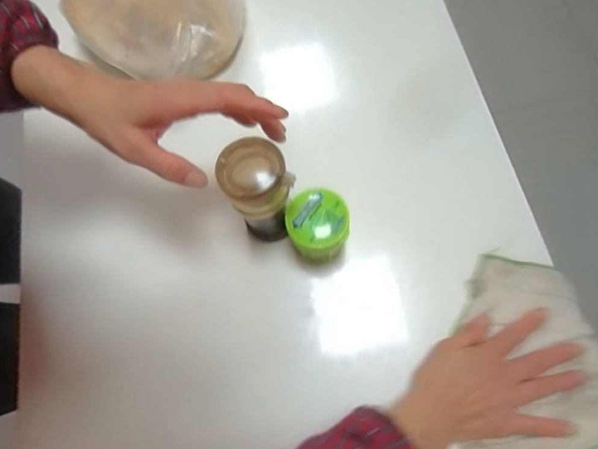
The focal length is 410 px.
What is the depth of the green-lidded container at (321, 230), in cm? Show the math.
Edge pixels: (317, 187), (317, 263)
Actual size ≈ 8.2 cm
Size in pixels = 263 - 187 = 76 px
Depth = focal length * actual size / size in pixels = 410 * 8.2 / 76 = 44.2 cm
